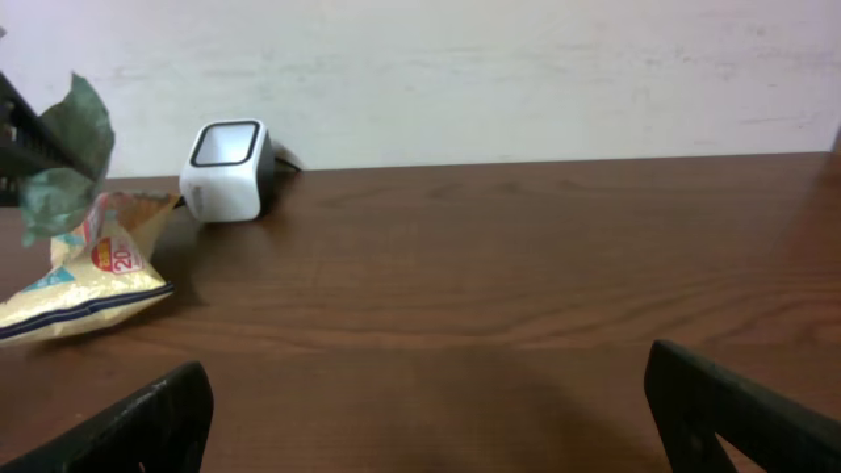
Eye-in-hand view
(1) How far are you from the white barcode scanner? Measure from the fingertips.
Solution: 44.0 centimeters
